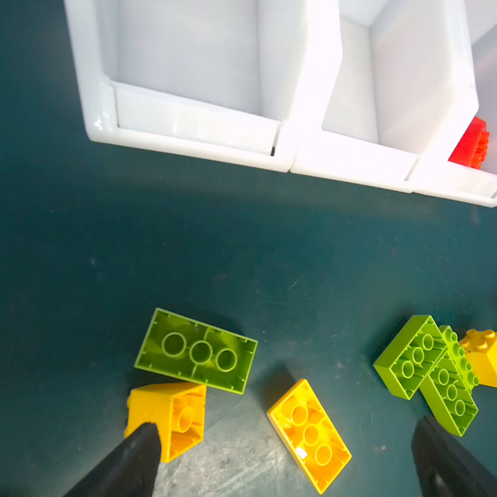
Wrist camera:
Q: Of the two ends of the x-interval covering the small yellow lego @ (297, 416) and the green brick @ (190, 351), which, left or right, is set by the green brick @ (190, 351)?
(a) right
(b) left
A: (b) left
Q: If the camera photo were rotated 360 degrees, which side of the small yellow lego @ (297, 416) would the green brick @ (190, 351) appear on: right or left?
(a) right
(b) left
A: (b) left
